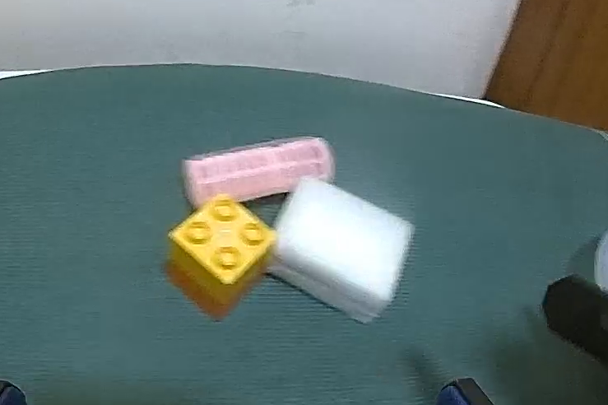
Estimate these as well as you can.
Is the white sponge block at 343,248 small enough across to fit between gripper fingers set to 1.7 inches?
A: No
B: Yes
A
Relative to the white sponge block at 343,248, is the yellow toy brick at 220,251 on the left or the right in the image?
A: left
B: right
A
